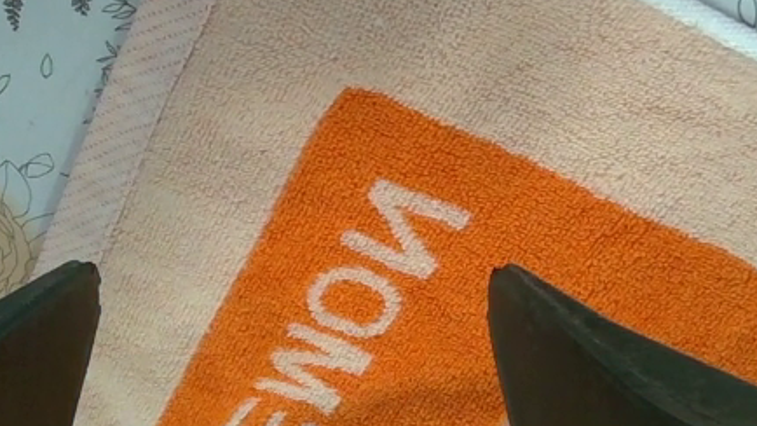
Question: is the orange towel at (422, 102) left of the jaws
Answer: no

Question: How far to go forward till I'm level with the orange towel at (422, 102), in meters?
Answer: ~0.057 meters

